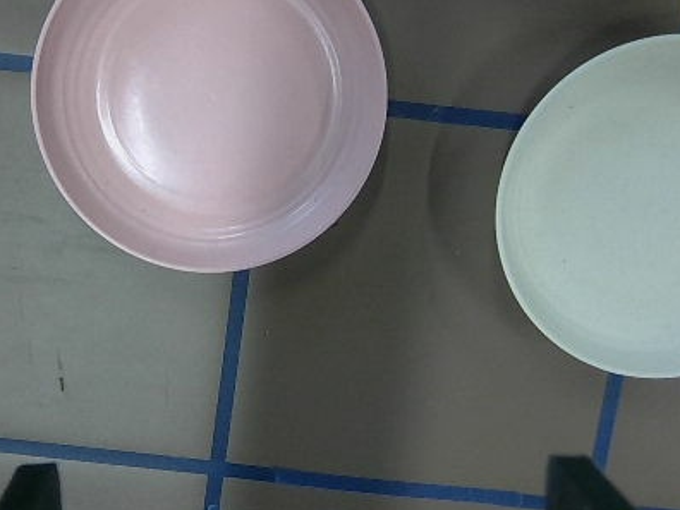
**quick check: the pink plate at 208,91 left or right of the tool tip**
left

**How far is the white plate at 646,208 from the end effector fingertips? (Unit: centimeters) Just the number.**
39.6

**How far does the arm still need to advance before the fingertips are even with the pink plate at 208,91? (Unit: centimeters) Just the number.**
32.3

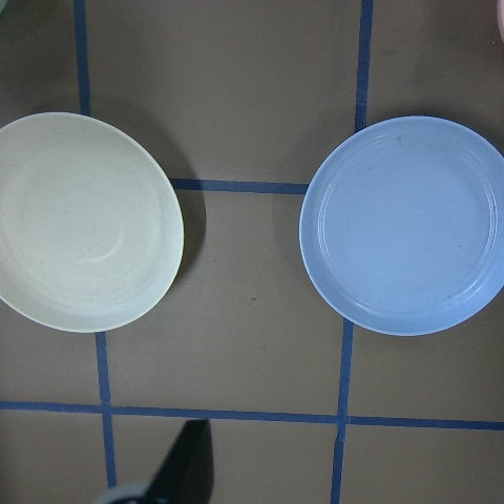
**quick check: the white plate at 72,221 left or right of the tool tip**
left

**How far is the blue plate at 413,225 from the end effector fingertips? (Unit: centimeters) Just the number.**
31.3

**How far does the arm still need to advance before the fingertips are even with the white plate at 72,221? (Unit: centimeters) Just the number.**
30.1

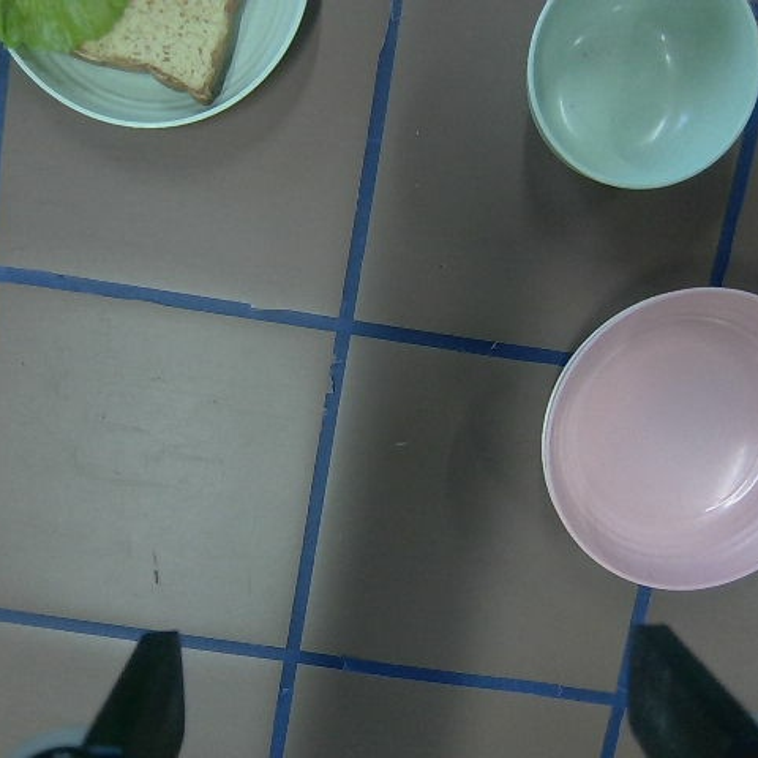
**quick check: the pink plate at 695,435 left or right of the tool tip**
right

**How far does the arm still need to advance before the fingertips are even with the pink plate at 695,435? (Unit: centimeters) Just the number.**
34.0

